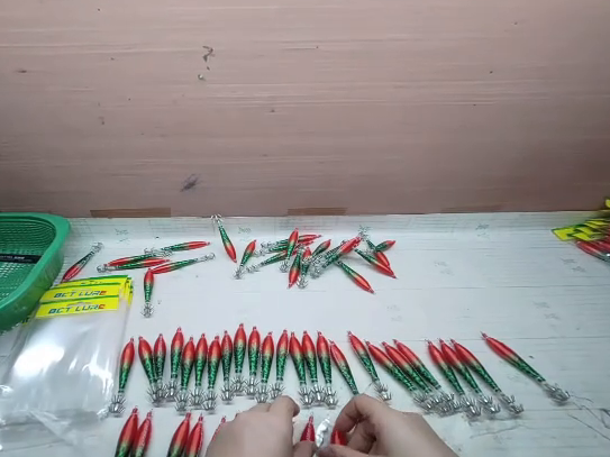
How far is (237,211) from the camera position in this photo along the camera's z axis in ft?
1.80

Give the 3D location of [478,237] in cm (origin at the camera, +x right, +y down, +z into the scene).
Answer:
(28.6, 2.2, 62.9)

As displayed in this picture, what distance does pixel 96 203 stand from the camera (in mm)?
511

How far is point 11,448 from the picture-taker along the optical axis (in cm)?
29.0

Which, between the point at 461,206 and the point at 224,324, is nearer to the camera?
the point at 224,324

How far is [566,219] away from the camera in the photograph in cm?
67.1

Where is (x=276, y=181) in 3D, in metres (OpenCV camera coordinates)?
(-0.042, -0.088, 0.507)

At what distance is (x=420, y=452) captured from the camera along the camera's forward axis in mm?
247

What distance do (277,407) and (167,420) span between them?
0.14 meters

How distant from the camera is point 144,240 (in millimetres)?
570

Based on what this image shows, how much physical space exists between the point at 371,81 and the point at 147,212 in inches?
15.14

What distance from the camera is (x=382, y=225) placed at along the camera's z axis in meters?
0.62

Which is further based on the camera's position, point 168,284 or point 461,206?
point 461,206

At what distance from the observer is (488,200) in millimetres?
583

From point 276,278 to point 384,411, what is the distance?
271 mm

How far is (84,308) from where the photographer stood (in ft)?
1.38

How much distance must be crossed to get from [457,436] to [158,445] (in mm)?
288

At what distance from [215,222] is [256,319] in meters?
0.22

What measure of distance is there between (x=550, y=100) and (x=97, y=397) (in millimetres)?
666

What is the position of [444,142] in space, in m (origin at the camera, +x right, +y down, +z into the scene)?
(0.175, -0.145, 0.486)
